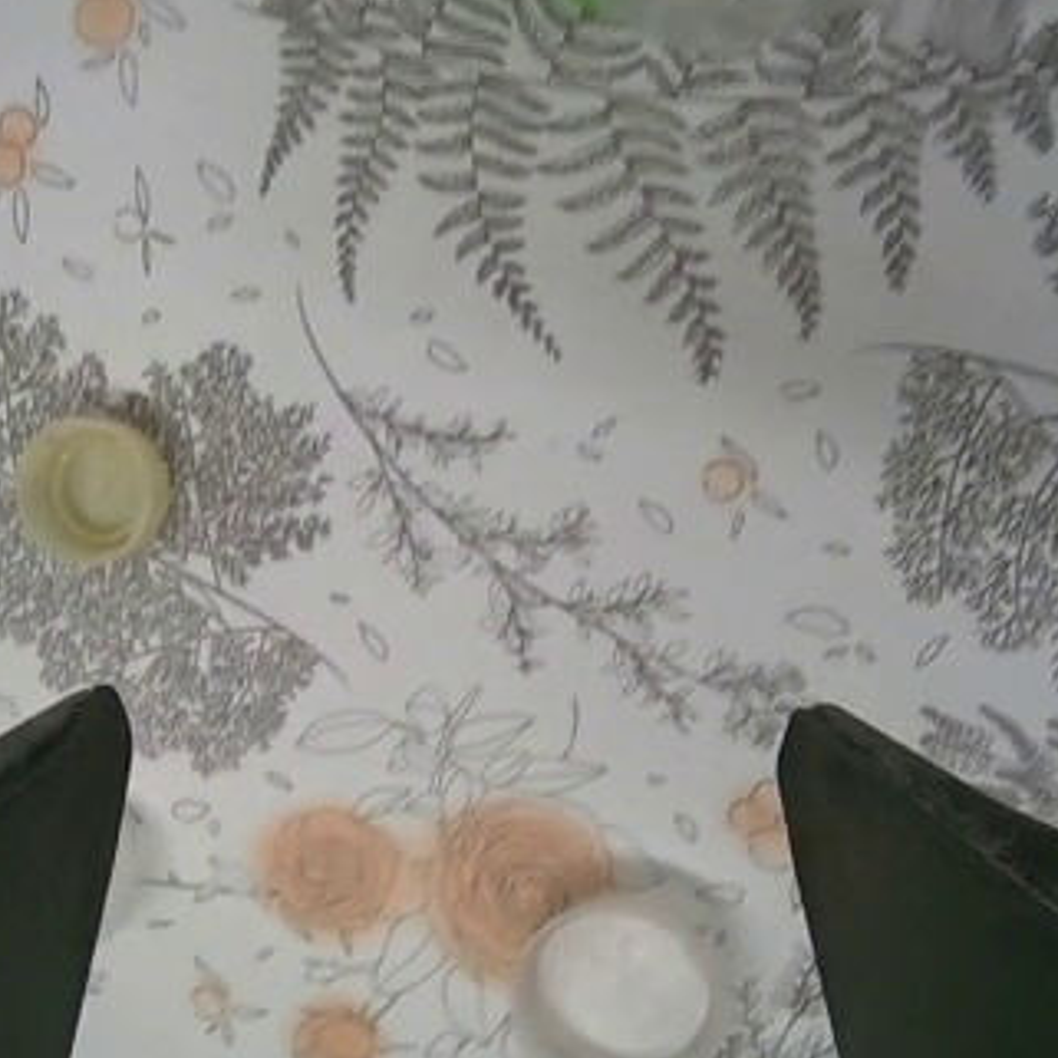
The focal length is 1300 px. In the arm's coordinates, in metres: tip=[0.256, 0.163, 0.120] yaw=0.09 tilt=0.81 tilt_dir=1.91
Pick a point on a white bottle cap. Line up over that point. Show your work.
White bottle cap: pixel (614, 990)
Going straight down, the gripper lands at: (600, 603)
Gap right in the picture: about 0.003 m
Gap up in the picture: about -0.080 m
Picture right, in the arm's axes = (cos(yaw), sin(yaw)) = (cos(0.09), sin(0.09)) = (0.996, 0.090)
Picture up, in the arm's axes = (-sin(yaw), cos(yaw)) = (-0.090, 0.996)
Move = gap right * picture right + gap up * picture up = 0.003 * (0.996, 0.090) + (-0.080) * (-0.090, 0.996) = (0.010, -0.079) m
New position = tip + move = (0.256, 0.163) + (0.010, -0.079) = (0.266, 0.084) m
Distance to move = sqrt(0.010^2 + (-0.079)^2) = 0.080 m
Already lined up (within 0.02 m)? 0.080 >= 0.02, so no
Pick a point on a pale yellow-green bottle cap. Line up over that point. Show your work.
Pale yellow-green bottle cap: pixel (93, 486)
Going straight down, the gripper lands at: (600, 603)
Gap right in the picture: about -0.108 m
Gap up in the picture: about 0.022 m
Picture right, in the arm's axes = (cos(yaw), sin(yaw)) = (cos(0.09), sin(0.09)) = (0.996, 0.090)
Picture up, in the arm's axes = (-sin(yaw), cos(yaw)) = (-0.090, 0.996)
Move = gap right * picture right + gap up * picture up = -0.108 * (0.996, 0.090) + 0.022 * (-0.090, 0.996) = (-0.110, 0.012) m
New position = tip + move = (0.256, 0.163) + (-0.110, 0.012) = (0.146, 0.175) m
Distance to move = sqrt((-0.110)^2 + 0.012^2) = 0.111 m
Already lined up (within 0.02 m)? 0.111 >= 0.02, so no
